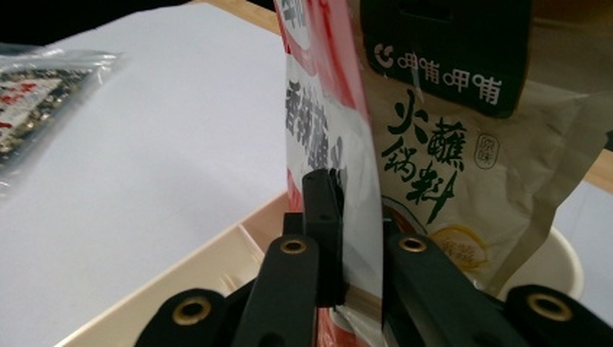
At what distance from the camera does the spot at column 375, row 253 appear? Roughly 6.9 cm.
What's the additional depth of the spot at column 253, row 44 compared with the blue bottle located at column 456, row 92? No blue bottle visible.
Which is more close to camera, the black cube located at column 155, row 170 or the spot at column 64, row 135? Not in the image.
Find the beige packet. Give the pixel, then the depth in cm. column 453, row 166, 14.2 cm
